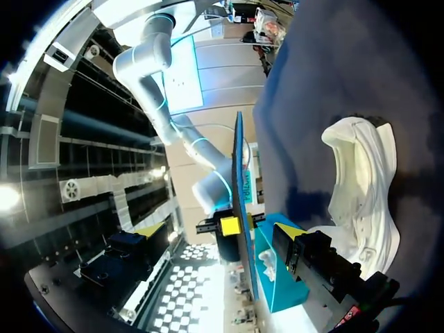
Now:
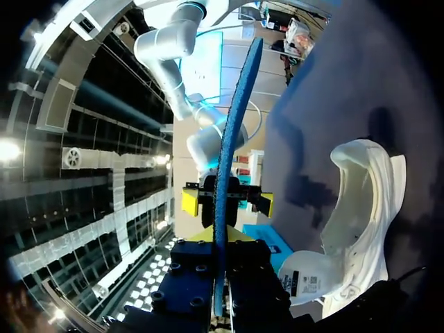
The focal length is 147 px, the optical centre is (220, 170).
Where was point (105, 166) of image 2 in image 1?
[104, 190]
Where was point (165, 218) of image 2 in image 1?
[174, 228]
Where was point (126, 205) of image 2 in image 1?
[134, 225]
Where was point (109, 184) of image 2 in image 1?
[113, 208]
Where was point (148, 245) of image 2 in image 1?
[164, 259]
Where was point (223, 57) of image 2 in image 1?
[198, 59]
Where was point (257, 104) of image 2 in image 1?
[241, 99]
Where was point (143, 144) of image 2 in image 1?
[136, 161]
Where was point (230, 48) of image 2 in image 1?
[203, 49]
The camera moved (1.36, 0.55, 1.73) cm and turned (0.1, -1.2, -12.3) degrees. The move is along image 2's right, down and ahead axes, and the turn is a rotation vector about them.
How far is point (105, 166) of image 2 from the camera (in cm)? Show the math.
In image 1: (104, 190)
Lens distortion: too large to triangulate
Depth ~ 386.7 cm
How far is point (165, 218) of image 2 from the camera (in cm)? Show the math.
In image 1: (174, 228)
Lens distortion: too large to triangulate
Depth ~ 779.0 cm
